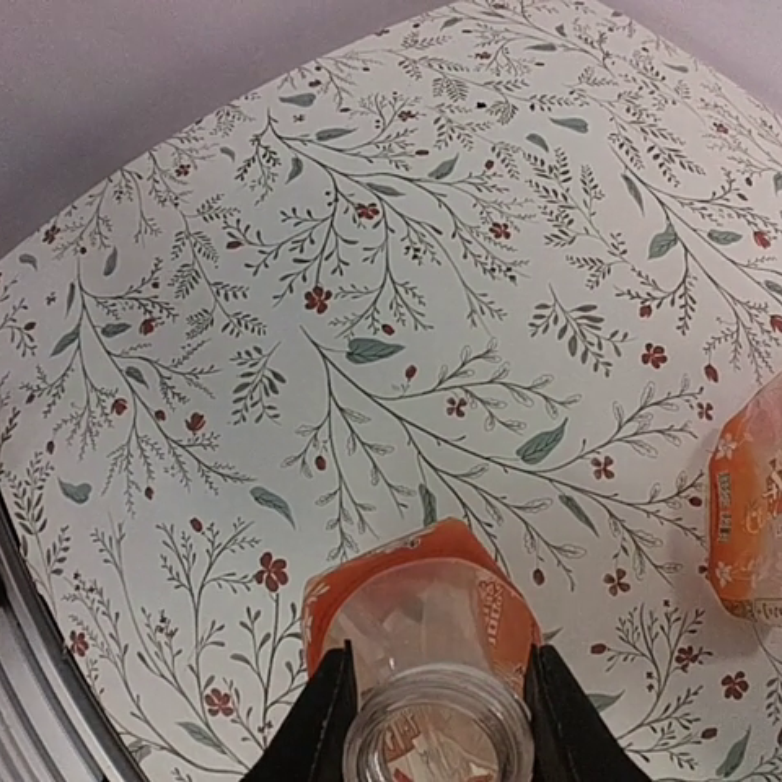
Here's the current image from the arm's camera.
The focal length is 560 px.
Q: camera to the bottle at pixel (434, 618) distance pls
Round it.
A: roughly 0.11 m
